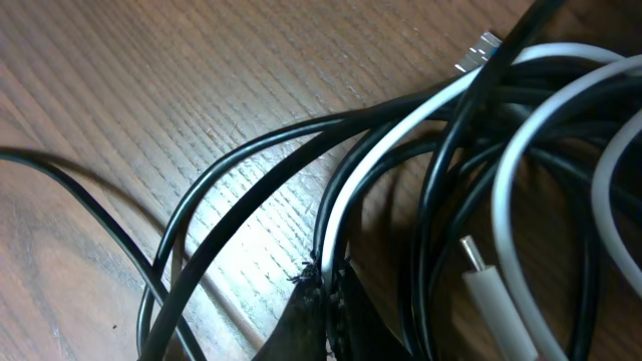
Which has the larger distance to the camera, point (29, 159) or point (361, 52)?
point (29, 159)
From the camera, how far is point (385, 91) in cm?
10.1 cm
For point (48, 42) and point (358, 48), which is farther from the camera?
point (48, 42)
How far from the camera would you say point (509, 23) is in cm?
9.1 cm
